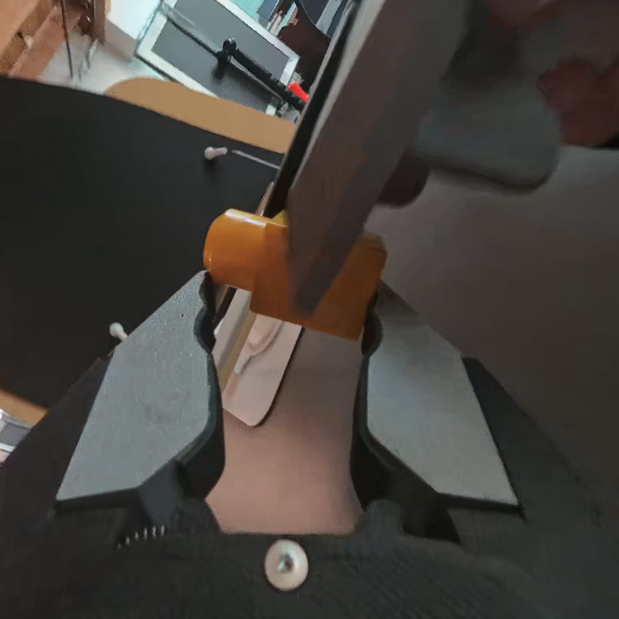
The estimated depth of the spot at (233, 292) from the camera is 0.307 meters.
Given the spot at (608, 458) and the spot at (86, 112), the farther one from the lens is the spot at (86, 112).
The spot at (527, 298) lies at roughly 0.199 meters from the camera.
